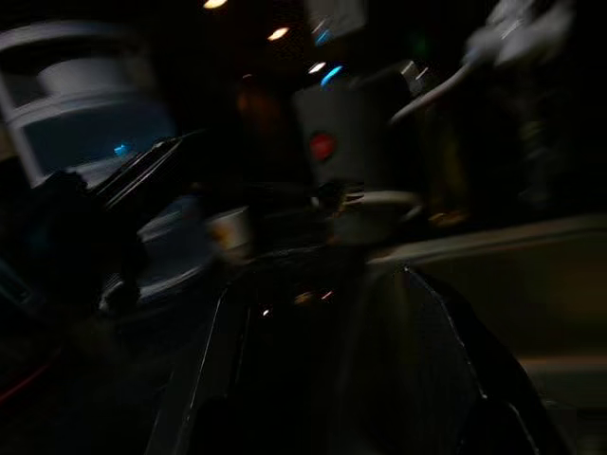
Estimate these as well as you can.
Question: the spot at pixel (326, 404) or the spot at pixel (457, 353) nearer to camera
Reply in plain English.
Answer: Comparing the spot at pixel (326, 404) with the spot at pixel (457, 353), the nearer to the camera is the spot at pixel (457, 353).

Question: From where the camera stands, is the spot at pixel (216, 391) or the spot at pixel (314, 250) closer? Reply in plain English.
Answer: For the spot at pixel (216, 391) versus the spot at pixel (314, 250), closer to the camera is the spot at pixel (216, 391).

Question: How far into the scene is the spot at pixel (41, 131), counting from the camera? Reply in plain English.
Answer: From where the picture was taken, the spot at pixel (41, 131) is about 556 mm away.

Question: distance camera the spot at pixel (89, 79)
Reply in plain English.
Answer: From where the picture was taken, the spot at pixel (89, 79) is about 567 mm away.

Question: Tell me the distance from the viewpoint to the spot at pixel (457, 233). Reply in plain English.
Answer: Relative to the camera, the spot at pixel (457, 233) sits at a depth of 533 mm.

